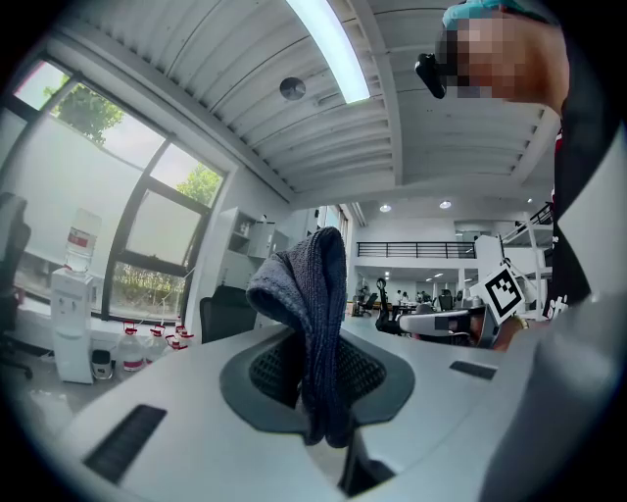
Work out how far the spot at pixel [216, 156] is from the camera's viewpoint.
Answer: roughly 165 centimeters
How far into the scene is the spot at pixel [223, 178], counting from the camera?
Answer: roughly 195 centimeters
camera to the spot at pixel [420, 181] distance pls
Answer: roughly 173 centimeters
Which has more distance from the camera: the spot at pixel [270, 159] or the spot at pixel [213, 246]?
Answer: the spot at pixel [270, 159]
How long would a straight line from the spot at pixel [216, 156] to the spot at pixel [420, 181] be?
Answer: roughly 287 centimeters
How much distance separates the camera from the spot at pixel [355, 127]?
Answer: roughly 143 centimeters
